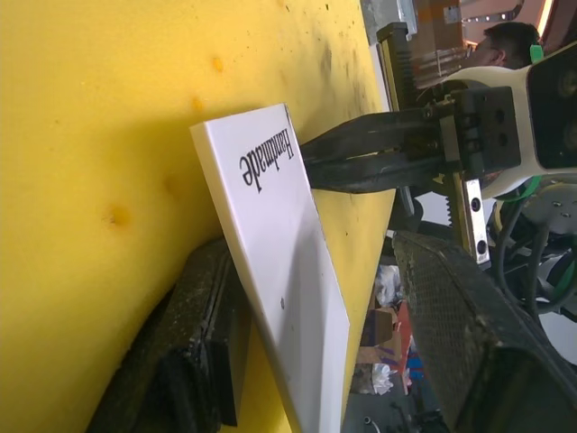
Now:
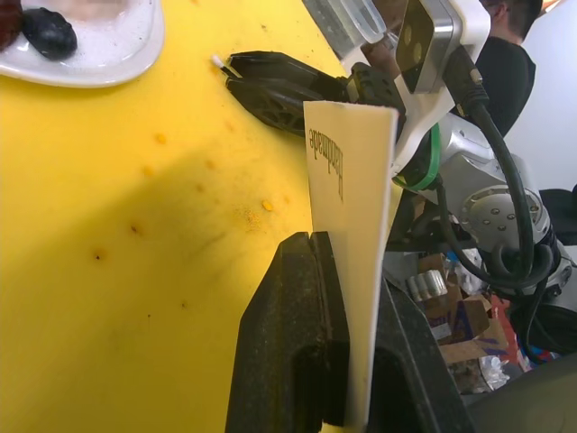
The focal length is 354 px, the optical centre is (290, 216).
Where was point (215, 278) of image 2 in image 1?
hidden
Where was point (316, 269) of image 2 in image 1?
on the gripper
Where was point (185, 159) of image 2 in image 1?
[240, 91]
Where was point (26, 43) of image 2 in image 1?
out of view
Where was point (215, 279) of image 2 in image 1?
hidden
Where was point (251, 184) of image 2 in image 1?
hidden
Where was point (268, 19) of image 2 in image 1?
out of view
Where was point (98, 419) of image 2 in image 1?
out of view
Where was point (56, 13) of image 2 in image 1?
out of view
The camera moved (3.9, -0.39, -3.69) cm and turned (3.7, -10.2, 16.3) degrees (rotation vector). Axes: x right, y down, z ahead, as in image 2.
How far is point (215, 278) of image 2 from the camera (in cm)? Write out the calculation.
Match in image 1: hidden, so can't triangulate
Estimated depth ≈ 13.3 cm
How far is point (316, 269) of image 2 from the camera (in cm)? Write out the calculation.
Match in image 1: it moves with the camera, so can't triangulate
Estimated depth ≈ 7.1 cm
